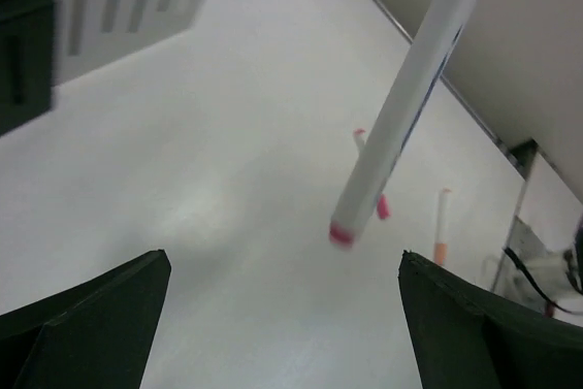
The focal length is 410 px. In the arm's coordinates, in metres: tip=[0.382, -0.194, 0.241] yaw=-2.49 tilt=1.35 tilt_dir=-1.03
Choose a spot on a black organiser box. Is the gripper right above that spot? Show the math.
Black organiser box: pixel (8, 24)
Going straight down, the gripper lands at: (162, 342)
Gap right in the picture ≈ -0.133 m
Gap up in the picture ≈ 0.153 m
Picture right, in the arm's axes = (cos(yaw), sin(yaw)) = (cos(-2.49), sin(-2.49)) = (-0.795, -0.606)
Picture up, in the arm's axes = (-sin(yaw), cos(yaw)) = (0.606, -0.795)
Move = gap right * picture right + gap up * picture up = -0.133 * (-0.795, -0.606) + 0.153 * (0.606, -0.795) = (0.198, -0.041) m
Target = tip + move = (0.382, -0.194) + (0.198, -0.041) = (0.580, -0.235) m
Length of the move = sqrt(0.198^2 + (-0.041)^2) = 0.202 m
Lined up (within 0.02 m)? 0.202 >= 0.02, so no
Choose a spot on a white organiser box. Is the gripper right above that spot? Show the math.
White organiser box: pixel (119, 8)
Going straight down, the gripper lands at: (162, 342)
Gap right in the picture ≈ -0.086 m
Gap up in the picture ≈ 0.248 m
Picture right, in the arm's axes = (cos(yaw), sin(yaw)) = (cos(-2.49), sin(-2.49)) = (-0.795, -0.606)
Picture up, in the arm's axes = (-sin(yaw), cos(yaw)) = (0.606, -0.795)
Move = gap right * picture right + gap up * picture up = -0.086 * (-0.795, -0.606) + 0.248 * (0.606, -0.795) = (0.219, -0.145) m
Target = tip + move = (0.382, -0.194) + (0.219, -0.145) = (0.601, -0.339) m
Length of the move = sqrt(0.219^2 + (-0.145)^2) = 0.263 m
Lined up (within 0.02 m)? 0.263 >= 0.02, so no
